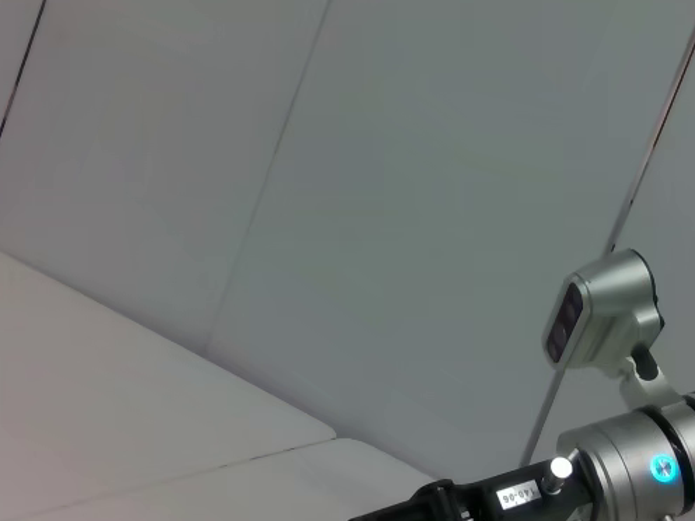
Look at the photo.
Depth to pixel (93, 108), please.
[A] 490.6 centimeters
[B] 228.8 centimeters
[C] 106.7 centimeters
[C]
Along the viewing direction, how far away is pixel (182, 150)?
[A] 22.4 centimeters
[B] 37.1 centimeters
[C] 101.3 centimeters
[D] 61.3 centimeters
[C]
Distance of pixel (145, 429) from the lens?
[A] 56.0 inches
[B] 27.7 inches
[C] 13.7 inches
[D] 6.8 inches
[B]
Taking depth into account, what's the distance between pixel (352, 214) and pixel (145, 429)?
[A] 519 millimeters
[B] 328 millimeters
[B]
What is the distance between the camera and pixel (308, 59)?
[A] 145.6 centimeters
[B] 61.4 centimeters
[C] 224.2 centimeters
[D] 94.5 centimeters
[D]
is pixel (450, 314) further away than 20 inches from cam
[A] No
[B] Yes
[B]
